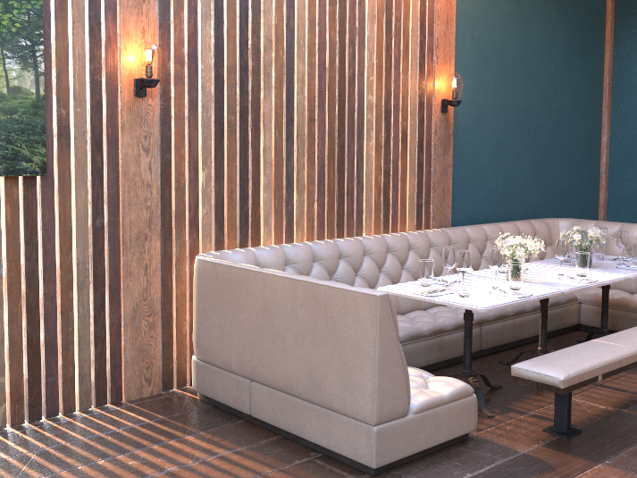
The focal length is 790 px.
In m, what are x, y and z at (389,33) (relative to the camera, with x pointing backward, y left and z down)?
(-5.91, -0.54, -1.55)

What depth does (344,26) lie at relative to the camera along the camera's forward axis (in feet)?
18.4

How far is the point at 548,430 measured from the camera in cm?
426

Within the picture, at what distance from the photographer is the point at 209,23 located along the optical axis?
4862 millimetres

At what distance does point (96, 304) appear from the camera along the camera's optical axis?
14.9 feet

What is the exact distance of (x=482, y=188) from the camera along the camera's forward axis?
6919 millimetres

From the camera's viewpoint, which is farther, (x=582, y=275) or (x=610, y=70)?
(x=610, y=70)

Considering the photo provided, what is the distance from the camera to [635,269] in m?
5.48

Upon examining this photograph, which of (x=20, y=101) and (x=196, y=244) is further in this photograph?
(x=196, y=244)

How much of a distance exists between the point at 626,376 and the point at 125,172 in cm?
350

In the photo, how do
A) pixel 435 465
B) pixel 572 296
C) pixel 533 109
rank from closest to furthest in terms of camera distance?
pixel 435 465, pixel 572 296, pixel 533 109

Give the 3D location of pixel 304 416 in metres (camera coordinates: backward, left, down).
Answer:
(-3.99, 0.07, 0.89)

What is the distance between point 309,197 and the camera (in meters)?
5.54

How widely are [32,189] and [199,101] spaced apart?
1184 mm

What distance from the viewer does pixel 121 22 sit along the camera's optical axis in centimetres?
447

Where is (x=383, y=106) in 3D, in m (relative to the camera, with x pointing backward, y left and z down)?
(-5.96, -0.49, -1.00)

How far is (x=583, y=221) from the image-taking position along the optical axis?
23.5 feet

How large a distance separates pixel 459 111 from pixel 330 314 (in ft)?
11.0

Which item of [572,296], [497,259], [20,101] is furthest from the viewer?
[572,296]

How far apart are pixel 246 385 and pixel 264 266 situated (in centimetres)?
95

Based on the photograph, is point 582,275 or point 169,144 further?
point 582,275

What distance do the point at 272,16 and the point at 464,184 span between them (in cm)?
242

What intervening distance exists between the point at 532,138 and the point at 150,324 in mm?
4211
